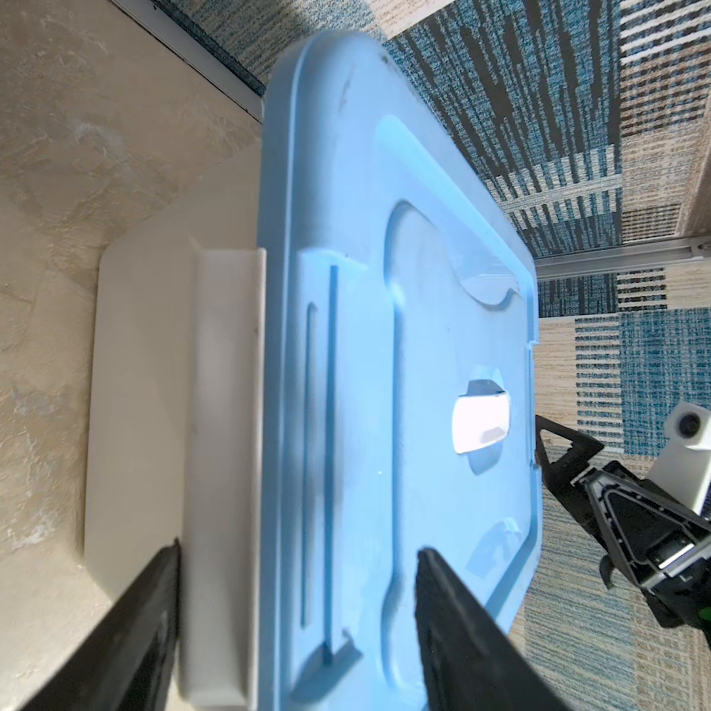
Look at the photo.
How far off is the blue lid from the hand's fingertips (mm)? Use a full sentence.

The blue lid sits 76 mm from the gripper's fingertips.

